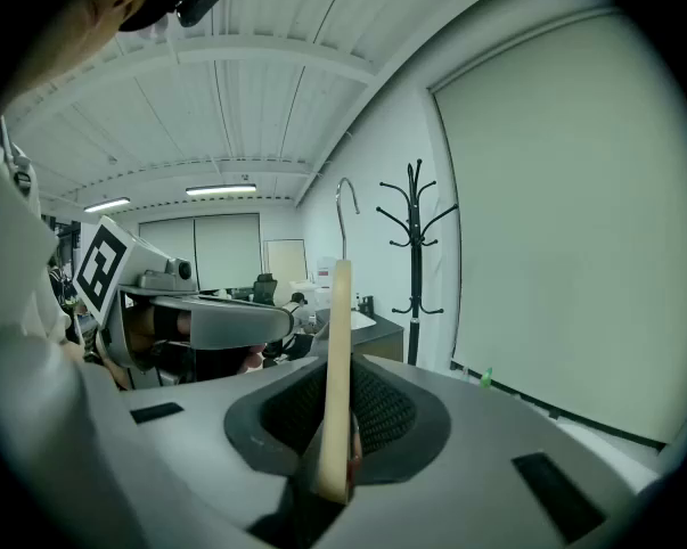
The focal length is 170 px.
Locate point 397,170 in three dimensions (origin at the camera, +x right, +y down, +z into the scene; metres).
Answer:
(0.411, -0.788, 1.153)

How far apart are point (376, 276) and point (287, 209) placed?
12.521 feet

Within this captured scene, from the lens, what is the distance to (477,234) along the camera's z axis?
2.807 feet

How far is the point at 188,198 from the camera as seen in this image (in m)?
3.223

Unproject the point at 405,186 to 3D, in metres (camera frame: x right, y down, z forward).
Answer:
(0.443, -0.628, 1.109)

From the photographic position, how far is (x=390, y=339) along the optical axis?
1.257 metres

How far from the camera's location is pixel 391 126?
109.8cm

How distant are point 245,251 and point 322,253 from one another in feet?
8.819

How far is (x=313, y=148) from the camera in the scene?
2.139m

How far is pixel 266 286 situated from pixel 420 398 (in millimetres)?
3689

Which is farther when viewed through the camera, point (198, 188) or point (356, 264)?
point (198, 188)

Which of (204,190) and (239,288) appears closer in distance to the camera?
(204,190)

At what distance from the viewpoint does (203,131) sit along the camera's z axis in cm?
130.6

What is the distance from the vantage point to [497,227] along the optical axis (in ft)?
2.436

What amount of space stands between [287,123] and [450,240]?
2109mm

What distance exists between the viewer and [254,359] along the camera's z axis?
14.0 cm

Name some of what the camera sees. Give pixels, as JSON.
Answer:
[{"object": "wire hook", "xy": [338, 218]}]

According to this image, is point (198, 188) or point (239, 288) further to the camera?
point (239, 288)
